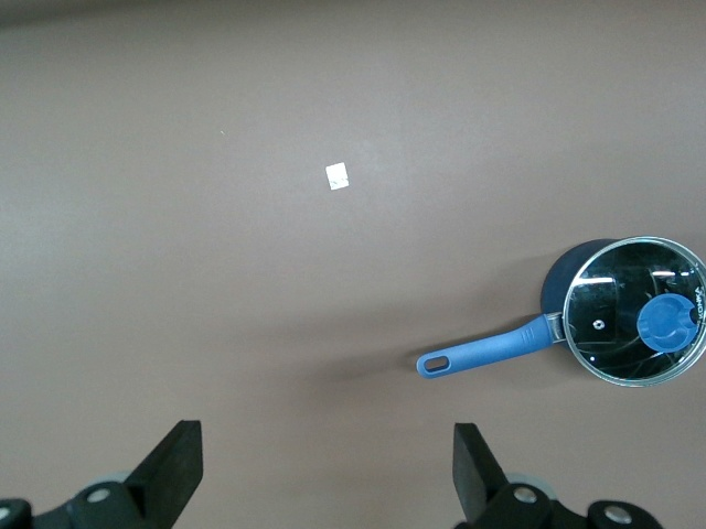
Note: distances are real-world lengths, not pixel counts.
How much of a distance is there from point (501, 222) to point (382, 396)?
0.919 feet

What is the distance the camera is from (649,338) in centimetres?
43.5

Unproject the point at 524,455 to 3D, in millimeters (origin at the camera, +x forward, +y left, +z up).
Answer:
(580, -230, -255)

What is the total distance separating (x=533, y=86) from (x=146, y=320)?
1.945 ft

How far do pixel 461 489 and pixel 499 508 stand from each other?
0.04 m

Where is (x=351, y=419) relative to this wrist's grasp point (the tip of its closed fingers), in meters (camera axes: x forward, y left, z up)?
(0.419, -0.003, -0.143)

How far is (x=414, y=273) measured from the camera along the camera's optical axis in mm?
563

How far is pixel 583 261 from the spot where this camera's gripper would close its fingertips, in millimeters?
418

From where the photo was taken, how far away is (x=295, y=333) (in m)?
0.57

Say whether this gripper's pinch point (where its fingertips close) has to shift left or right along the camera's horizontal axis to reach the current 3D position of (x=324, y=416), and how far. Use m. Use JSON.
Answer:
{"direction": "left", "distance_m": 0.033}

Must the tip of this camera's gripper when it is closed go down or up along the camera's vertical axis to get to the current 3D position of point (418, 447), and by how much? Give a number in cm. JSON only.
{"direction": "down", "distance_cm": 18.3}

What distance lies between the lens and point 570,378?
0.57m

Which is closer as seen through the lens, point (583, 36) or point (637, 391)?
point (583, 36)

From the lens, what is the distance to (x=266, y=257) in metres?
0.57

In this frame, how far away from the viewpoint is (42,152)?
1.841 ft

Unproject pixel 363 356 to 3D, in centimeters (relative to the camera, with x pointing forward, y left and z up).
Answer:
(57.4, -0.9, -11.7)

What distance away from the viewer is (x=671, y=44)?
1.726 ft

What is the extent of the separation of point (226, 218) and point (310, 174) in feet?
0.41

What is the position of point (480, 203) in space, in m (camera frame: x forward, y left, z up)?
(0.552, -0.160, 0.085)

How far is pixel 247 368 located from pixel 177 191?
0.26 m

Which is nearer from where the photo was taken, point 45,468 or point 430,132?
point 430,132

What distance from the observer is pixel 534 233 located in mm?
553

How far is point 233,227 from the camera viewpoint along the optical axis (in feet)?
1.85

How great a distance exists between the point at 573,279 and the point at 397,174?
0.24 metres

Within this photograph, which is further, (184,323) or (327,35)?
(184,323)
